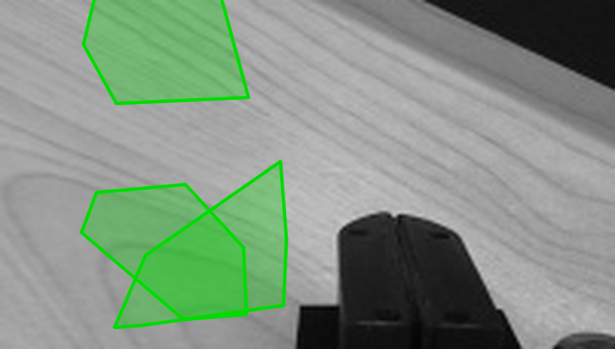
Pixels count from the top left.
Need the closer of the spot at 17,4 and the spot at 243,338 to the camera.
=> The spot at 243,338
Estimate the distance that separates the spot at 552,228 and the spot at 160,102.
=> 8.8 centimeters
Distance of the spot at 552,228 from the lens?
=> 12.4 centimeters
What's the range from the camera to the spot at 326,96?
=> 14.8 centimeters
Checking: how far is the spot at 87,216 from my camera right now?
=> 13.6 centimeters
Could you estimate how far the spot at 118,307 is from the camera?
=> 12.4 centimeters
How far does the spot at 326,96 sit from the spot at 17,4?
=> 8.5 centimeters
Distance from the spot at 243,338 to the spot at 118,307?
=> 2.5 centimeters
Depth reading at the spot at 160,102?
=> 15.2 centimeters
